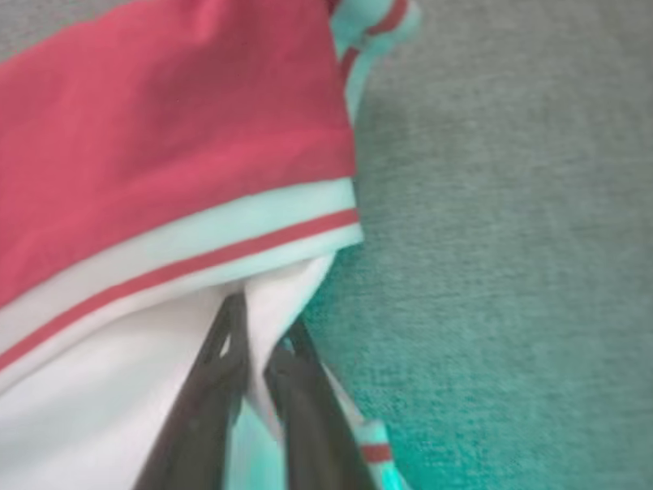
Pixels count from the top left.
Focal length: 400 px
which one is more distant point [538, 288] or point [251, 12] point [538, 288]
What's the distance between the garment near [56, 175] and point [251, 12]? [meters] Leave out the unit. 0.053
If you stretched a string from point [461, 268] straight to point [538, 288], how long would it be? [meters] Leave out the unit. 0.017
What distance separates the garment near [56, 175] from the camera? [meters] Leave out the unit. 0.080
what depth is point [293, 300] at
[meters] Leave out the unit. 0.085
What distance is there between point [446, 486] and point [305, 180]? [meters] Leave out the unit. 0.076
